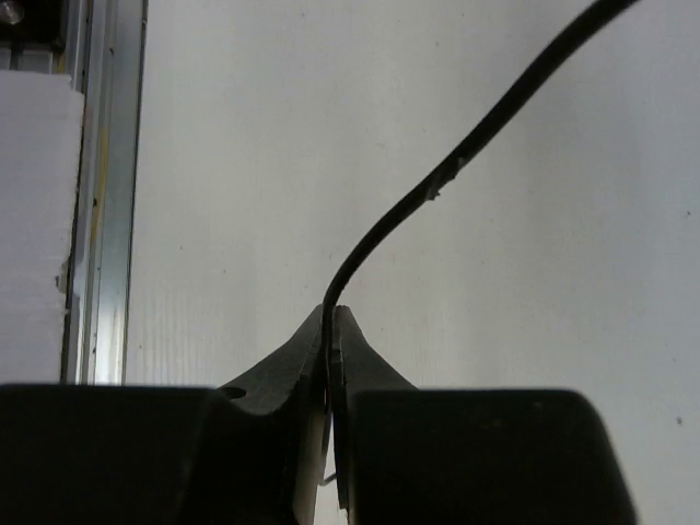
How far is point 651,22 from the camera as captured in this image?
47.0cm

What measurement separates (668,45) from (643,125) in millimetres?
110

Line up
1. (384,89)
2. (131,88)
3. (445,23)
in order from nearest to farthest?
(131,88) < (384,89) < (445,23)

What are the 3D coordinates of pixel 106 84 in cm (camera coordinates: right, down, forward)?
(-20.3, -15.4, 35.3)

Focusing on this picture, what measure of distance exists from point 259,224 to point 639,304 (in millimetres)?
359

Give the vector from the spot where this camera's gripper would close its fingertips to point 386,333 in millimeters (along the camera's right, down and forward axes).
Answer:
(36, 36, 203)

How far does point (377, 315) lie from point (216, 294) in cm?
13.0

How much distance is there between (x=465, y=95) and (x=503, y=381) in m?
0.27

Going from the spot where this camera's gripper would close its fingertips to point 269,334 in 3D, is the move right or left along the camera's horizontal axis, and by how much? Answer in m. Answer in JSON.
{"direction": "left", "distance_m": 0.057}

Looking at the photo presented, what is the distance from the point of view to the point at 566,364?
1.236 ft

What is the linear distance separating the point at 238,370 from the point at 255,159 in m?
0.17

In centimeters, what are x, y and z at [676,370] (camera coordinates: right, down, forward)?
(30.5, 9.5, 39.6)

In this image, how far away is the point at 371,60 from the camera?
397mm

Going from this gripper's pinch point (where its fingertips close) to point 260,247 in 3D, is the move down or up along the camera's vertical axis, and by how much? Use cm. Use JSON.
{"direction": "up", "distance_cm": 3.4}

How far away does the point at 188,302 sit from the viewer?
329mm

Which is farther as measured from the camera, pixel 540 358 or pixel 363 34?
pixel 363 34

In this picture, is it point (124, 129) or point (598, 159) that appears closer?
point (124, 129)

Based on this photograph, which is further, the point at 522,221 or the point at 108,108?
the point at 522,221

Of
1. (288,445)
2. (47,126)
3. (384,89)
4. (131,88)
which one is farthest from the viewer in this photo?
(384,89)

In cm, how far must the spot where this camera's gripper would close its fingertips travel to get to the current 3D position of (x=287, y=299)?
19.9

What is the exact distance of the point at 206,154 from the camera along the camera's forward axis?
0.35m

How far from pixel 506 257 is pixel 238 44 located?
305mm

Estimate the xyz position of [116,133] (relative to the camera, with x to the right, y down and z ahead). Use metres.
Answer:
(-0.191, -0.110, 0.346)

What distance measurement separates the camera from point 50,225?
0.32 m

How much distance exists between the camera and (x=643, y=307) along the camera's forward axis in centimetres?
40.2

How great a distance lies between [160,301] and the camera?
32.5 centimetres

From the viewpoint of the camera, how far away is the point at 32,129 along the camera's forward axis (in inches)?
12.99
